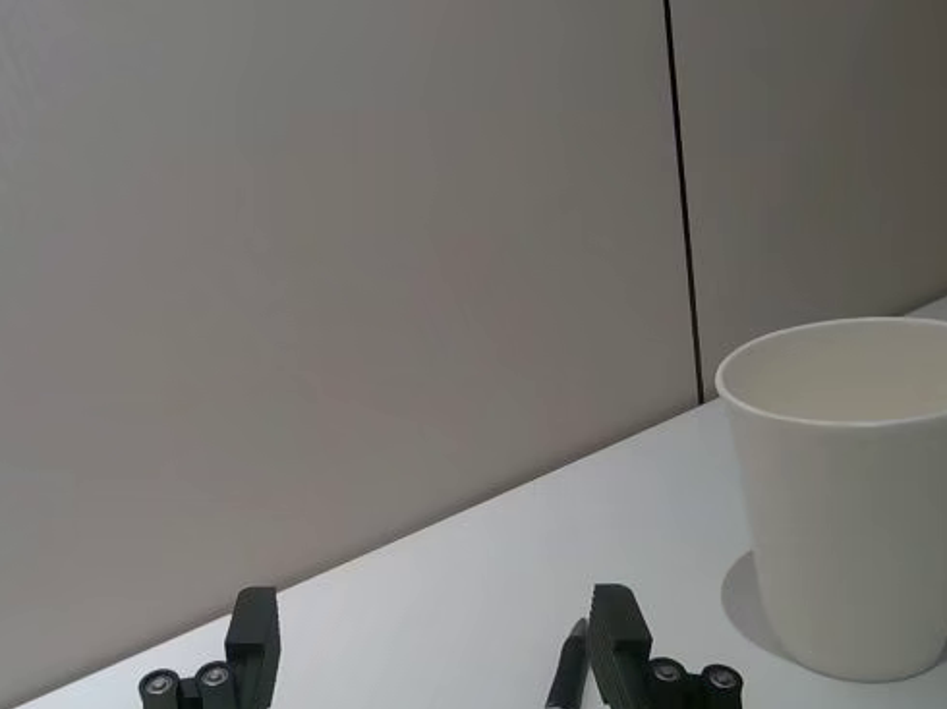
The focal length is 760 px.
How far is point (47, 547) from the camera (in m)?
0.369
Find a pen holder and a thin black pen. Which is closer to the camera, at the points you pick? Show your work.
Pen holder: at (864, 499), depth ≈ 22.4 cm
Thin black pen: at (563, 698), depth ≈ 29.2 cm
Compare the depths: 22.4 < 29.2
Answer: pen holder
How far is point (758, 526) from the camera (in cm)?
27.0
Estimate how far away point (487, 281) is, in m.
0.421
